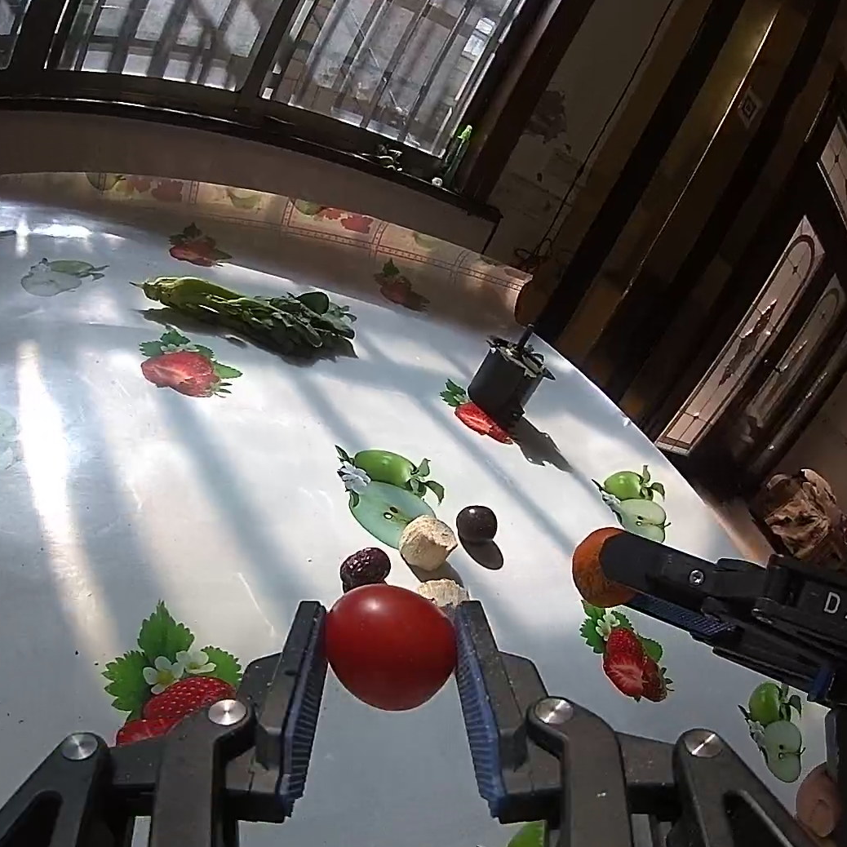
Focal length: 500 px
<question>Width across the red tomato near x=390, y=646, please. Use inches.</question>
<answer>1.1in.</answer>
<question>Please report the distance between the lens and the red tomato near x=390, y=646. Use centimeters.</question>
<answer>10.6cm.</answer>
